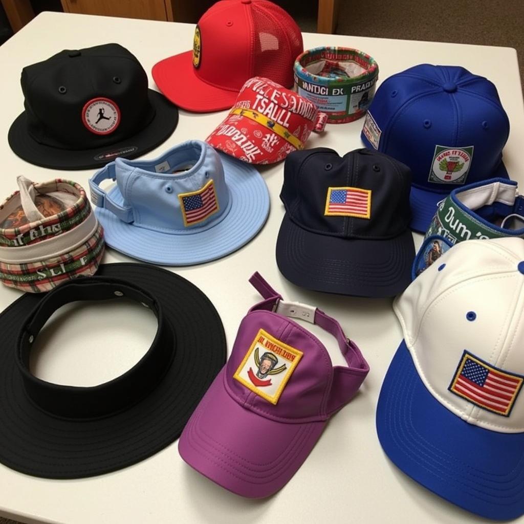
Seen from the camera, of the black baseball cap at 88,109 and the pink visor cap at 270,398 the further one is the black baseball cap.
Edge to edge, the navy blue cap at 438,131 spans 18.5 centimetres.
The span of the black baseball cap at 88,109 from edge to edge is 24.9 centimetres.
